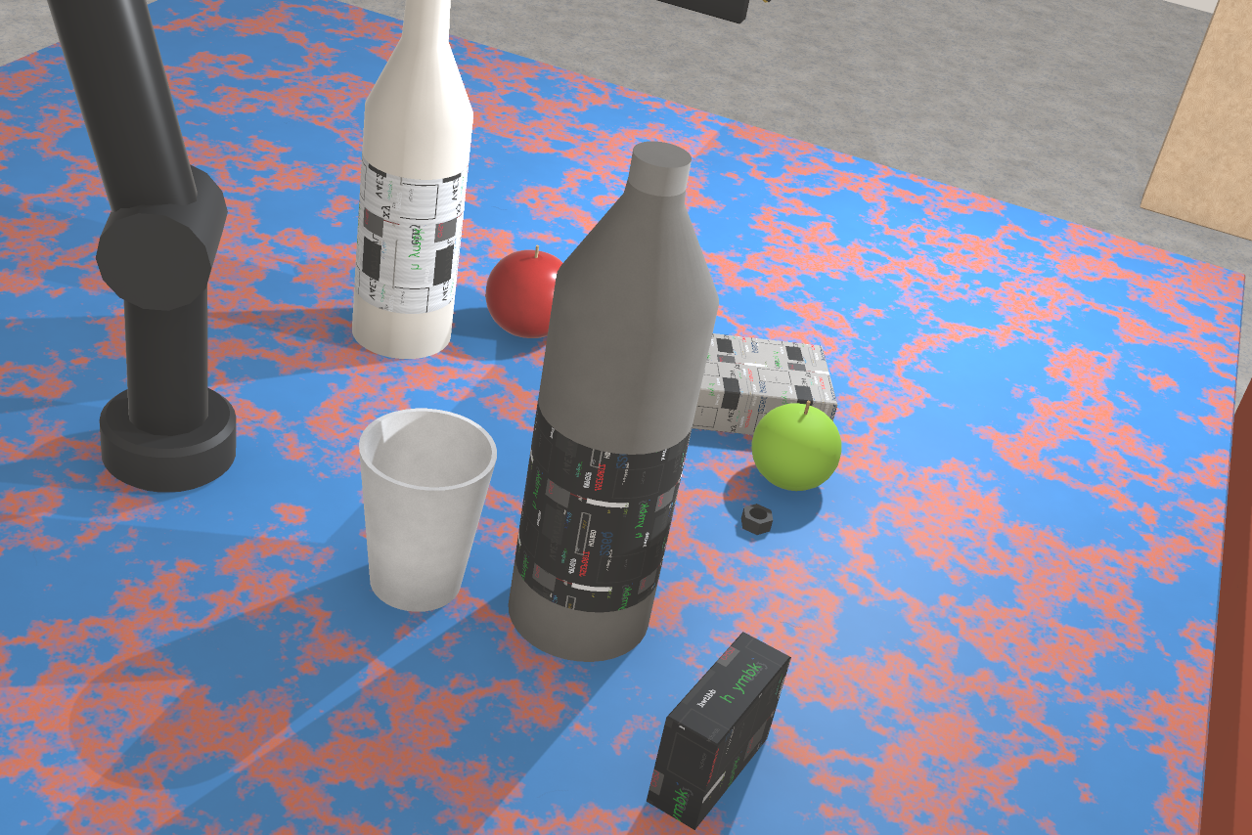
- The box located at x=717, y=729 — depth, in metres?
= 0.768
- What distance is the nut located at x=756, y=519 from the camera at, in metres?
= 1.012
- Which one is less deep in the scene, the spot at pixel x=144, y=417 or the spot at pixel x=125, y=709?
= spot at pixel x=125, y=709
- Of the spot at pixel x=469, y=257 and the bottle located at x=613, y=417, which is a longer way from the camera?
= spot at pixel x=469, y=257
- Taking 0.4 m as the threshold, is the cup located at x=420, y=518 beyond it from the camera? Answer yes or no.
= Yes.
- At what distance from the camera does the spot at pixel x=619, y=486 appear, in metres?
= 0.814
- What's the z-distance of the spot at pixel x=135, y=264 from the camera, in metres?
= 0.865
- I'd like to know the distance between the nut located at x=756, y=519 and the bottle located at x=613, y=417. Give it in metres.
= 0.253
